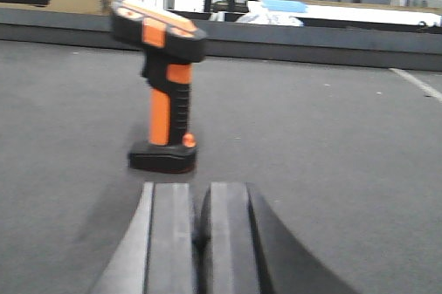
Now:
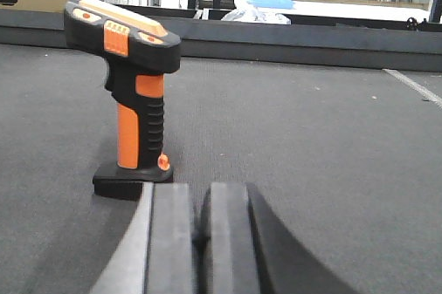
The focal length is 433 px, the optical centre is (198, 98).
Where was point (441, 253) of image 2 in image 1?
[427, 218]
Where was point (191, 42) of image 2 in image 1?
[209, 42]
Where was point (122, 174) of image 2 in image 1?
[154, 150]
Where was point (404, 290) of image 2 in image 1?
[393, 244]
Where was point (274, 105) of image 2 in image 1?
[286, 98]
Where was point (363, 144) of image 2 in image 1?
[366, 132]
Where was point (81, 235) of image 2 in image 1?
[121, 197]
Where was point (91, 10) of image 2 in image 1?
[133, 9]
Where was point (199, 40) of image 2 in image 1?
[216, 40]
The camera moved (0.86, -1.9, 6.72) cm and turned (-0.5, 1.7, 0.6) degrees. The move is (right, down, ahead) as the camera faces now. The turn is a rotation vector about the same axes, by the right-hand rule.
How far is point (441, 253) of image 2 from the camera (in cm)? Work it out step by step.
Match in image 1: (427, 218)
Lens distortion: small
With the camera's turn undone = (427, 218) rotated by (0.5, -1.7, -0.6) degrees = (411, 210)
Disparity in y = 210 - 253 = -43 px
Pixels from centre = 210 - 98 = 112 px
Depth = (focal length * move down - pixels from centre * move ahead) / disparity = (433 * (-1.9) - 112 * 6.72) / (-43) = (-822.7 - 752.64) / (-43) = -1575.34 / (-43) = 36.6 cm
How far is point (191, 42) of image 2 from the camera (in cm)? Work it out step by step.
Match in image 1: (209, 42)
Lens distortion: small
With the camera's turn undone = (209, 42) rotated by (0.5, -1.7, -0.6) degrees = (196, 38)
Disparity in x = 196 - 191 = 5 px, too small to triangulate
Depth: about 93.9 cm
